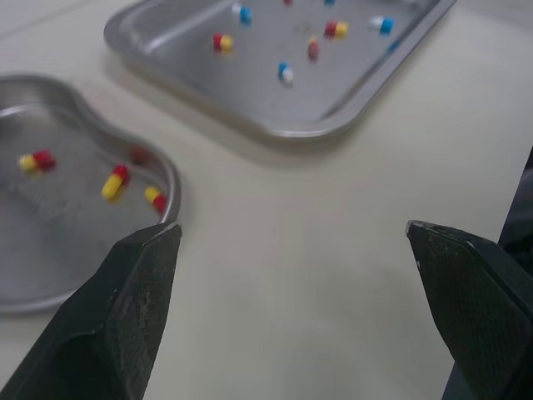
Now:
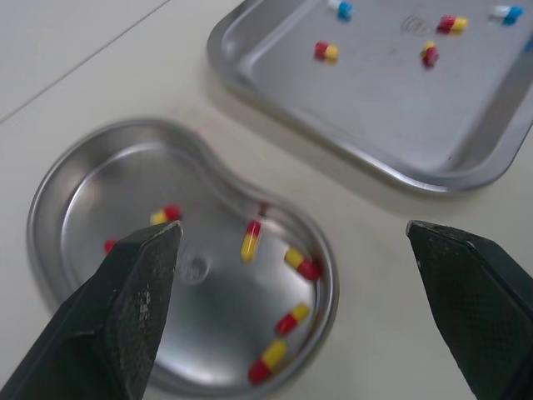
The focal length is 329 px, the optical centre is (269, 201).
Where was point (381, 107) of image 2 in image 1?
[264, 86]
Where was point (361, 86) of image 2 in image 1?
[249, 70]
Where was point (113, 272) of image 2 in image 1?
on the gripper
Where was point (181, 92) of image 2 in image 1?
[82, 69]
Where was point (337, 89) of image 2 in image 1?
[228, 71]
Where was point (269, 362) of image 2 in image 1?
hidden
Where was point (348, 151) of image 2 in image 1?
[215, 104]
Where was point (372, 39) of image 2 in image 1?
[266, 38]
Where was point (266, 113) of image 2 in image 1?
[157, 86]
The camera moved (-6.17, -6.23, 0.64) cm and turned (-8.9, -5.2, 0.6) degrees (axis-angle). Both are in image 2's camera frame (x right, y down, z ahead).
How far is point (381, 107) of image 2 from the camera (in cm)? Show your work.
Match in image 1: (264, 86)
Lens distortion: small
Corrected for the turn = (264, 86) rotated by (8.9, 5.2, -0.6) degrees = (293, 24)
Disparity in x = 293 - 381 = -88 px
Pixels from centre = 293 - 269 = 24 px
Depth = (focal length × move right - pixels from centre × move ahead) / disparity = (329 × (-6.17) - 24 × 0.64) / (-88) = (-2029.93 - 15.36) / (-88) = -2045.29 / (-88) = 23.2 cm
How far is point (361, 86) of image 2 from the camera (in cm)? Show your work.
Match in image 1: (249, 70)
Lens distortion: small
Corrected for the turn = (249, 70) rotated by (8.9, 5.2, -0.6) degrees = (277, 7)
Disparity in x = 277 - 361 = -84 px
Pixels from centre = 277 - 269 = 8 px
Depth = (focal length × move right - pixels from centre × move ahead) / disparity = (329 × (-6.17) - 8 × 0.64) / (-84) = (-2029.93 - 5.12) / (-84) = -2035.05 / (-84) = 24.2 cm
